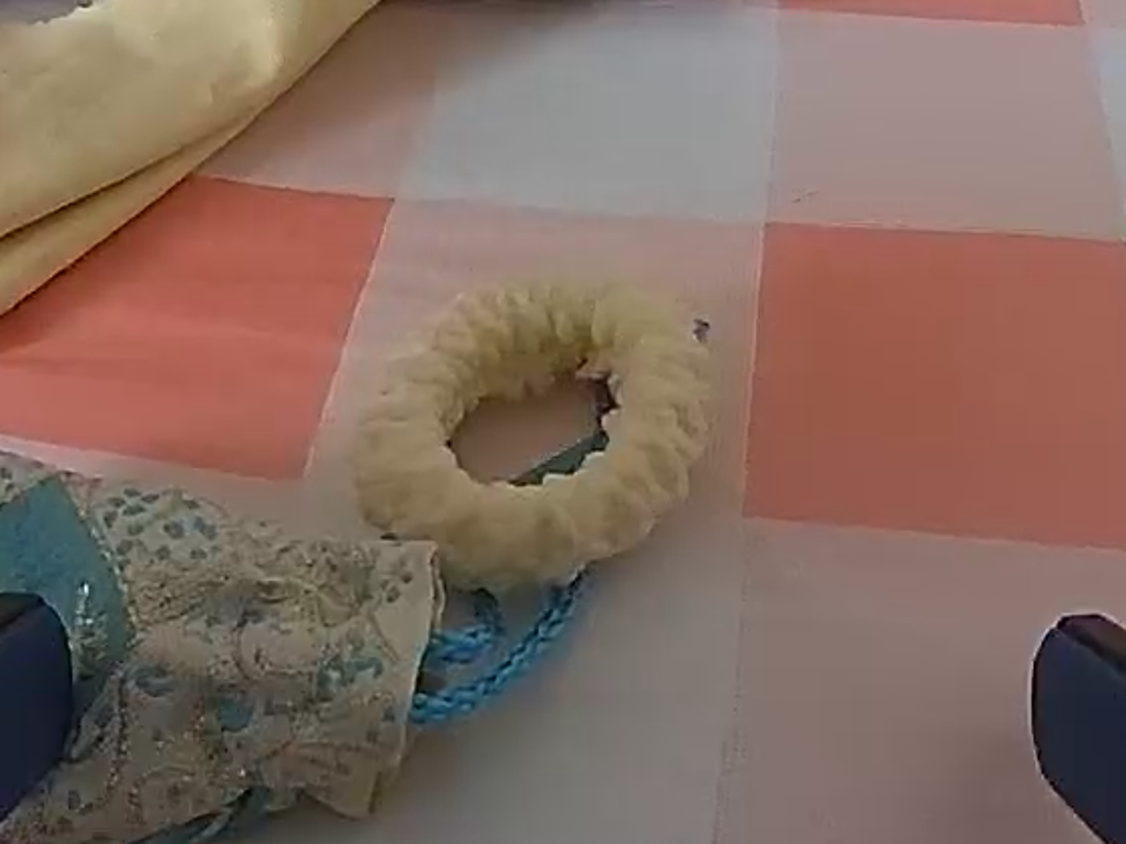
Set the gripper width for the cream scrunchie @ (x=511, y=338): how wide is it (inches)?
1.6 inches

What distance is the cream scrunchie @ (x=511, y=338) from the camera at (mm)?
194 millimetres

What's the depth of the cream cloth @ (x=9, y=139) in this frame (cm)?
21.8 centimetres

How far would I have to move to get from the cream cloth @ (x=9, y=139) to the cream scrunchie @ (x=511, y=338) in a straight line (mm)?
87 millimetres

